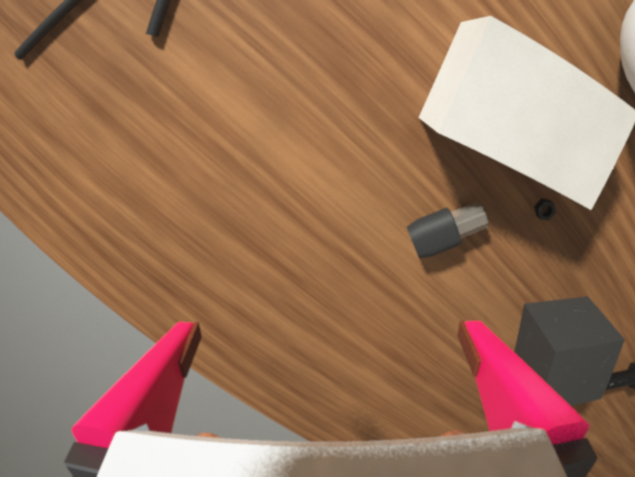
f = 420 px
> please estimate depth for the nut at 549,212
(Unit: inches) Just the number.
7.5
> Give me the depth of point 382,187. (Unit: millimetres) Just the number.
193
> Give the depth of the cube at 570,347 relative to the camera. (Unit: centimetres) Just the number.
17.8
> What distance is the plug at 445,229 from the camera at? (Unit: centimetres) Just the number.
18.5
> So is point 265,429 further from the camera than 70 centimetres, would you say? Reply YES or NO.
YES.
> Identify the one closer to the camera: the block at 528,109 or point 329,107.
block at 528,109
